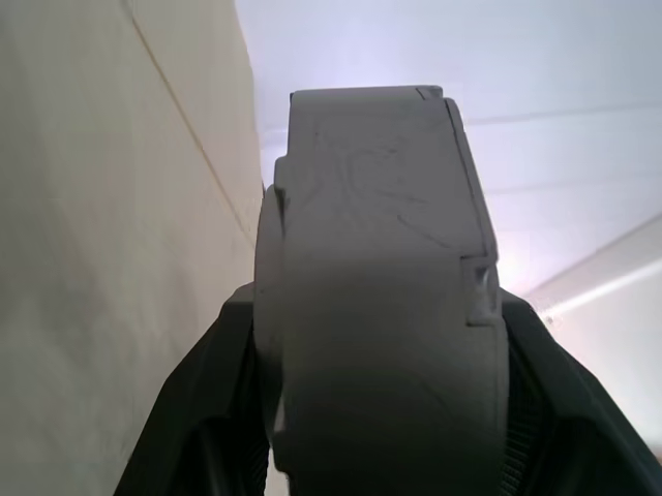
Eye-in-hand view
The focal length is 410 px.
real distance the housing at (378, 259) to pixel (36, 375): 10.0 centimetres
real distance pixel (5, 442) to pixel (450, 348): 10.3 centimetres
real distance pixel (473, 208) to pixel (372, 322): 2.6 centimetres
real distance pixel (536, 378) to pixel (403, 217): 3.1 centimetres
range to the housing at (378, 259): 6.3 centimetres
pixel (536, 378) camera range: 6.0 centimetres
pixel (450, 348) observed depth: 6.0 centimetres
